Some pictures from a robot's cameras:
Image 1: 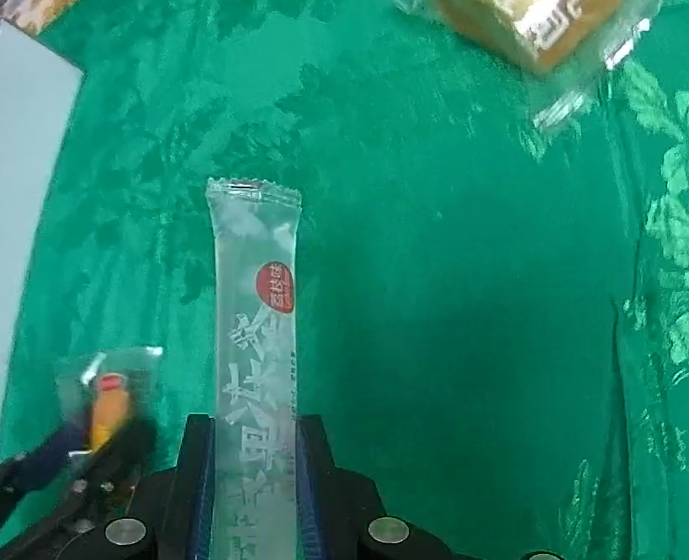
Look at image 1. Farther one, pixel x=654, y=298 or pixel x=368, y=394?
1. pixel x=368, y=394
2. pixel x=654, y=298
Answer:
1.
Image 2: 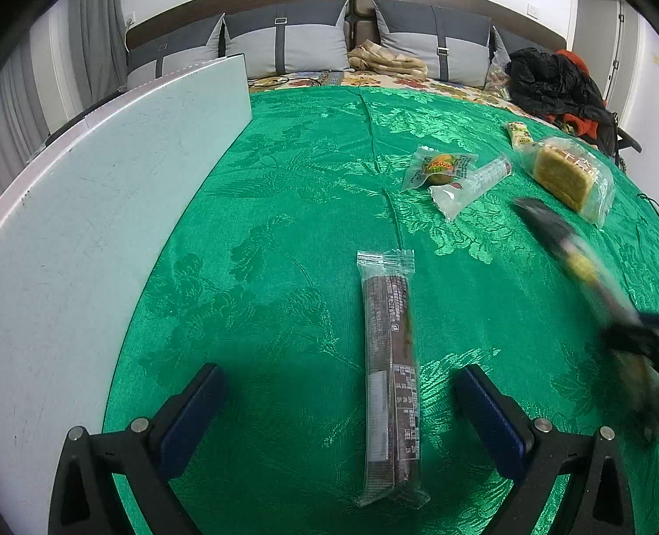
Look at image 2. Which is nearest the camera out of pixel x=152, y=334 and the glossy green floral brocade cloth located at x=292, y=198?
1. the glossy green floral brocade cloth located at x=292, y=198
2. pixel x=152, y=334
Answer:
2.
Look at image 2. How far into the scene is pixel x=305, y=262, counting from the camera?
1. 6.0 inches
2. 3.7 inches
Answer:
1.
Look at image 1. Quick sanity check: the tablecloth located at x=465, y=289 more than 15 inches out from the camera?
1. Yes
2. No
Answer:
2.
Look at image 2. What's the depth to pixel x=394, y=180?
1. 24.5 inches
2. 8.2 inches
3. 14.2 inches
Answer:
2.
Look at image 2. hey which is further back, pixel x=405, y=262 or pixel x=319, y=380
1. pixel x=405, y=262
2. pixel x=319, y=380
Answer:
1.
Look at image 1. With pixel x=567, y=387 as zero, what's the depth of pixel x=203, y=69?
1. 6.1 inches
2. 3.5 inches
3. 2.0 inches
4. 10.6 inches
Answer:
1.
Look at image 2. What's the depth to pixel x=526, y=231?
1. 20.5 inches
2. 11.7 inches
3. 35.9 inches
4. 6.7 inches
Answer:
4.
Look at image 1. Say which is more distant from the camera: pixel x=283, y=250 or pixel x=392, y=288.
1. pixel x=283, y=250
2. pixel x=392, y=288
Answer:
2.
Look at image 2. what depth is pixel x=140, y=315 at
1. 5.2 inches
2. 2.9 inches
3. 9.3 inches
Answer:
1.
